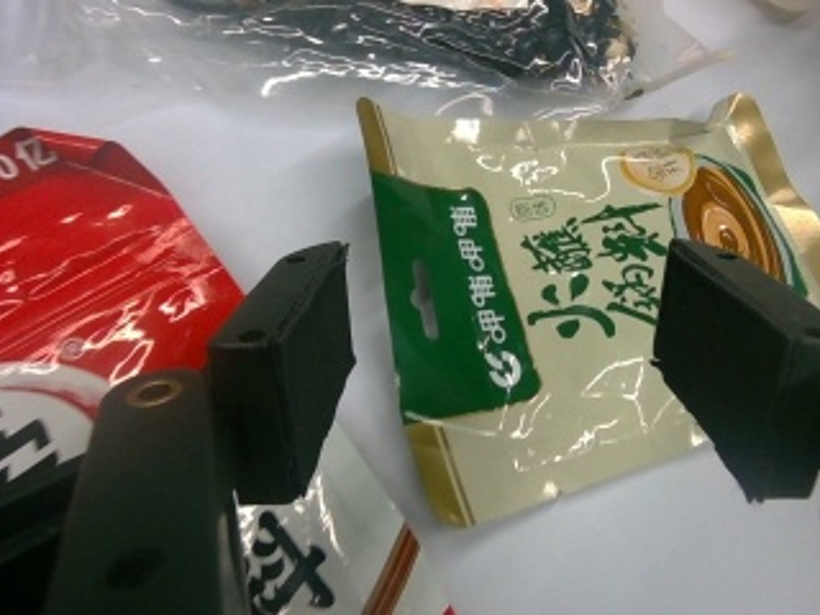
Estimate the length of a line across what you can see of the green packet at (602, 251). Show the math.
Real size ≈ 12.9 cm
Edges: (559, 121), (671, 457)
Size in the image = √((671 − 559)² + (457 − 121)²) = 354 px
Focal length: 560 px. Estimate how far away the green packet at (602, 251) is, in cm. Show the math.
Depth = focal length × real size ÷ size in the image = 560 × 12.9 ÷ 354 = 20.4 cm
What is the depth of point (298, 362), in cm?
8.0
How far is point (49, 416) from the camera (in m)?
0.126
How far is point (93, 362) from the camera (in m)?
0.131
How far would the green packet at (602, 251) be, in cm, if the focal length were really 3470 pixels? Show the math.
Depth = focal length × real size ÷ size in the image = 3470 × 12.9 ÷ 354 = 126.4 cm
